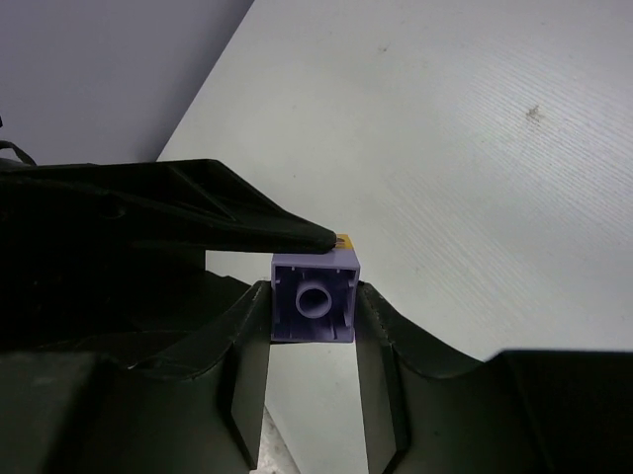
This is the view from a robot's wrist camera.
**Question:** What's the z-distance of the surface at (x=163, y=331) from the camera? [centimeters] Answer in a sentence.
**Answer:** The estimated depth of the surface at (x=163, y=331) from the camera is 14.8 centimeters.

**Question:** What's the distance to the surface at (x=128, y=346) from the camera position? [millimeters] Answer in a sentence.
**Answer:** The surface at (x=128, y=346) appears at a camera distance of 140 millimeters.

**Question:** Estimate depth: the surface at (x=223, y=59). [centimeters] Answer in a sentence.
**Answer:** The surface at (x=223, y=59) appears at a camera distance of 65.2 centimeters.

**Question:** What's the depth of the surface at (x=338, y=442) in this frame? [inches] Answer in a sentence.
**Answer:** Seen from the camera, the surface at (x=338, y=442) lies at a depth of 16.5 inches.

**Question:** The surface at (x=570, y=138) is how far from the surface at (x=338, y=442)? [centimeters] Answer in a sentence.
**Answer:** The real-world distance between the surface at (x=338, y=442) and the surface at (x=570, y=138) is approximately 37.4 centimeters.

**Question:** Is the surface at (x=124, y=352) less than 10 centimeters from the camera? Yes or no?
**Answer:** no

